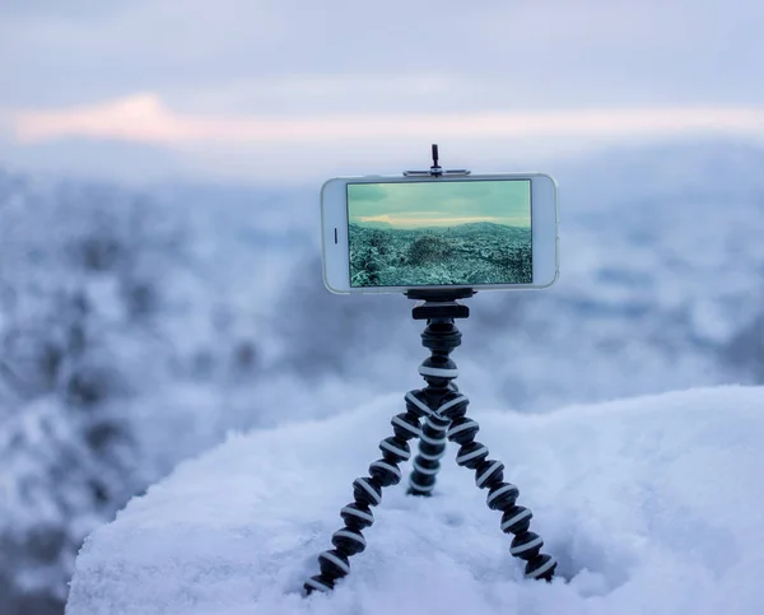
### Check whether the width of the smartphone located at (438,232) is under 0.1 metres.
Yep.

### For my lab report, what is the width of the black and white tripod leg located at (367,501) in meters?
Roughly 0.017 metres.

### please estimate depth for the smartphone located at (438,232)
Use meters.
Roughly 0.760 metres.

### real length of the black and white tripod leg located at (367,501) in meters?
Roughly 0.137 metres.

